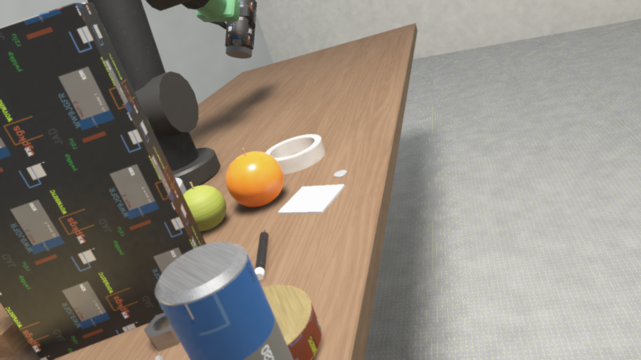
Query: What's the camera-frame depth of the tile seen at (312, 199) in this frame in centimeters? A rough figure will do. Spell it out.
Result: sixty-one centimetres
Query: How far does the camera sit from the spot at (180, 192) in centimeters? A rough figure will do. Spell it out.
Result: forty-nine centimetres
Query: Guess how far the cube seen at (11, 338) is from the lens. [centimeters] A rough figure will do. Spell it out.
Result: forty-nine centimetres
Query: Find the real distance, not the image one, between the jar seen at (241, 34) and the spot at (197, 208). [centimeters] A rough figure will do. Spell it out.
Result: sixty-four centimetres
